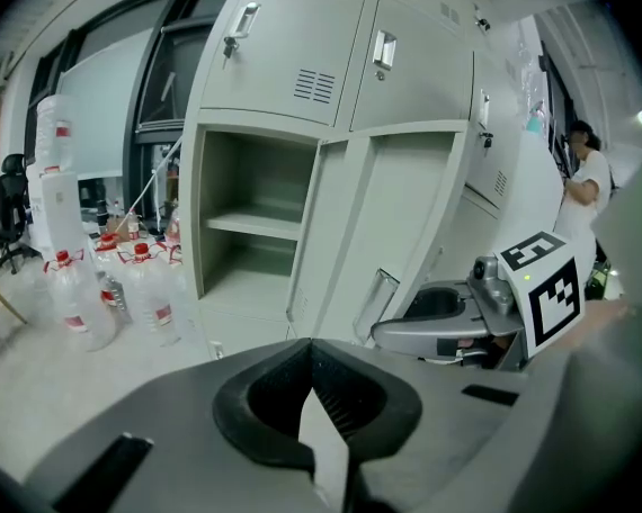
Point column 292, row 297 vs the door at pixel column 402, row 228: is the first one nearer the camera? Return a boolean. False
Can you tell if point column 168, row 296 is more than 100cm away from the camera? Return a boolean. False
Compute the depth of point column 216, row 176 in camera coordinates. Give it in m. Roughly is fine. Approx. 0.39m.
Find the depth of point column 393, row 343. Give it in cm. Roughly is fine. Approx. 14cm.
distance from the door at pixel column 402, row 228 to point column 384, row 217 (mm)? Approx. 30mm.
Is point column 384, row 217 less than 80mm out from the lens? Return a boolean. False
